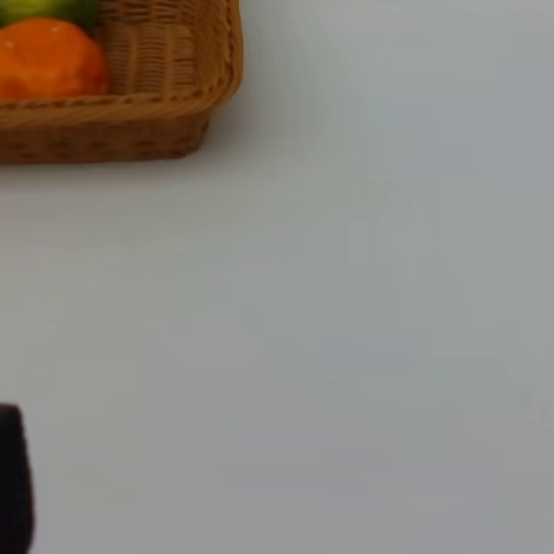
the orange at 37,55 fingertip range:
44 centimeters
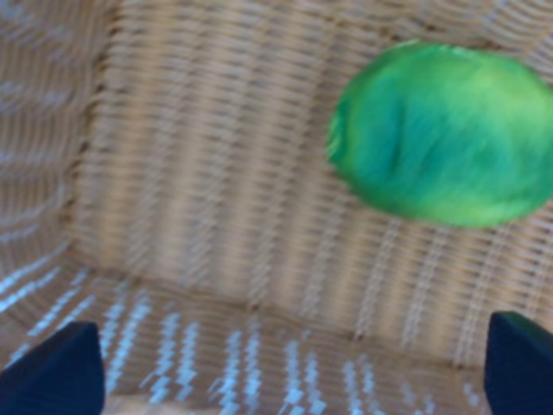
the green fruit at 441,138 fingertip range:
8 centimeters
